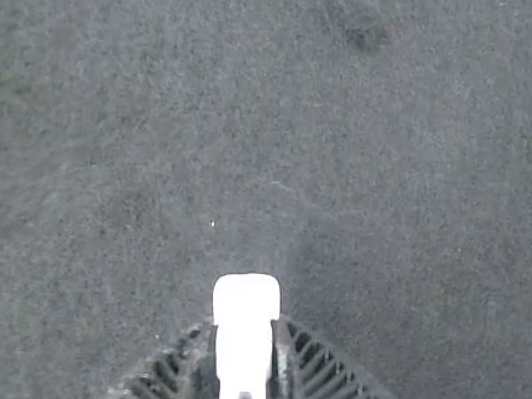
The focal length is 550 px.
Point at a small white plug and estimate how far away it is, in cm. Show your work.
Location: (246, 322)
Opposite edges: (216, 349), (272, 349)
Apparent size = 272 − 216 = 56 px
Real size ≈ 1.3 cm
Distance from the camera = focal length × real size ÷ apparent size = 550 × 1.3 ÷ 56 = 12.8 cm
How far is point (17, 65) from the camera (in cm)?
16.1
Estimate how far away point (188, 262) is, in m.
0.163
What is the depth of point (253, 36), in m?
0.170
